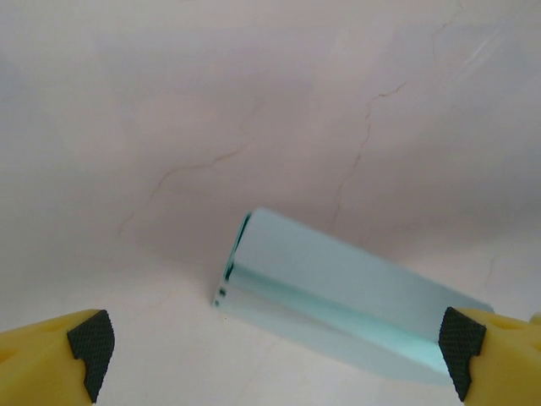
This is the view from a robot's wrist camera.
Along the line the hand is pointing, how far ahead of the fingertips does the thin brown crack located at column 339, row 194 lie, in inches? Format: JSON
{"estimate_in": 9}

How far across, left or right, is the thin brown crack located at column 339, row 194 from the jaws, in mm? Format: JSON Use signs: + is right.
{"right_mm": 62}

